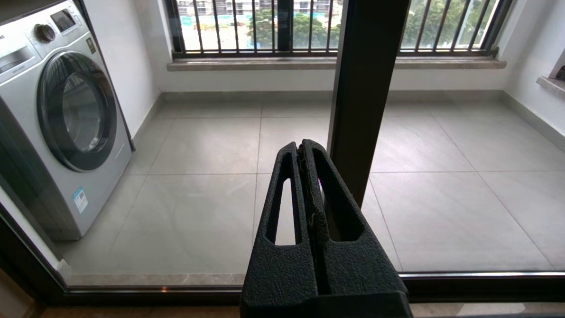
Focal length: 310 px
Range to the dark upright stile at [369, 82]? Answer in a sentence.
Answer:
Judging by eye, the dark upright stile at [369, 82] is 0.57m from the camera.
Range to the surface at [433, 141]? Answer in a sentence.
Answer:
Judging by eye, the surface at [433, 141] is 1.86m from the camera.
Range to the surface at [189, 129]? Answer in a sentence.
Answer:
Judging by eye, the surface at [189, 129] is 1.94m from the camera.
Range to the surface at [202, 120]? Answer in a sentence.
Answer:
Judging by eye, the surface at [202, 120] is 2.01m from the camera.
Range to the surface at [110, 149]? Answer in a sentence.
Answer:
Judging by eye, the surface at [110, 149] is 1.43m from the camera.
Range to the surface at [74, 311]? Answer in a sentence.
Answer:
Judging by eye, the surface at [74, 311] is 1.03m from the camera.
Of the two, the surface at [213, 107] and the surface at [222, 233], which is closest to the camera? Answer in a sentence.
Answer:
Of the surface at [213, 107] and the surface at [222, 233], nearest the camera position is the surface at [222, 233].
